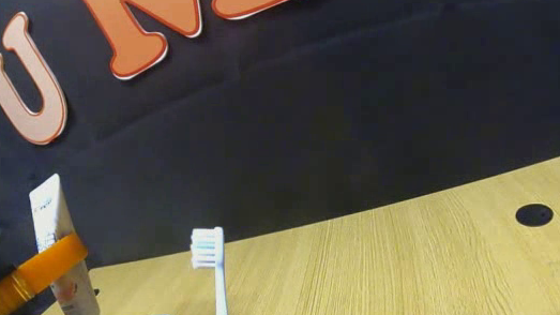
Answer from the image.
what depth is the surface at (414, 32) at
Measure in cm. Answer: 41.7 cm, roughly.
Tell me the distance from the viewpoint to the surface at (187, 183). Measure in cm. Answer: About 60.9 cm.
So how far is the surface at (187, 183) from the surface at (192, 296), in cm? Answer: It's about 23.2 cm.
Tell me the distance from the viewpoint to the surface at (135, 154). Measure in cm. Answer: Depth: 60.5 cm.
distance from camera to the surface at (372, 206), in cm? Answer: Maybe 55.7 cm.
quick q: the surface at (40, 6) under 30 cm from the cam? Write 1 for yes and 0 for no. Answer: 0
